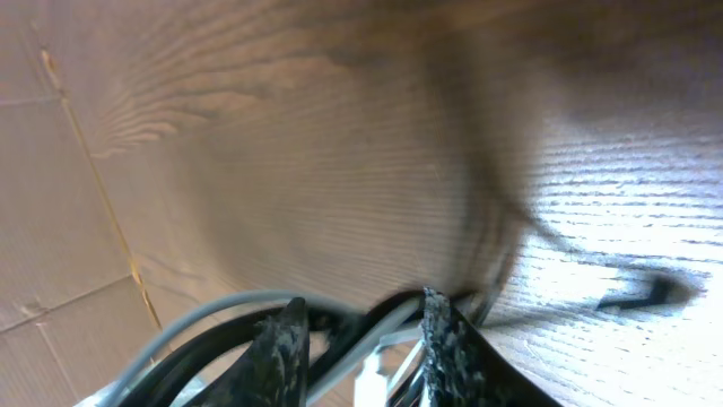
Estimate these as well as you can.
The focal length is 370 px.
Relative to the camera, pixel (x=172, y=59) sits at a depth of 31.6 cm.
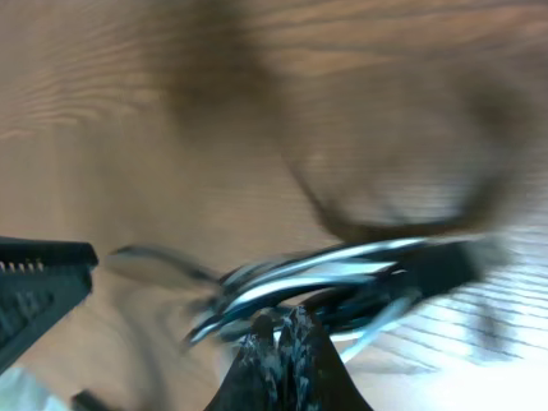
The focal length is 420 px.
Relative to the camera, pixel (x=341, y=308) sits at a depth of 25.4 cm.
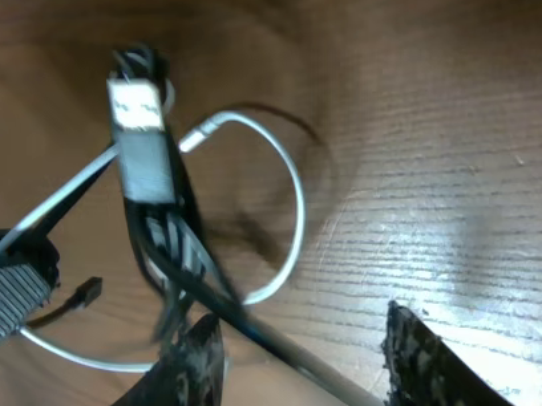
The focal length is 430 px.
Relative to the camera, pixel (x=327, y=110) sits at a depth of 18.9 cm.
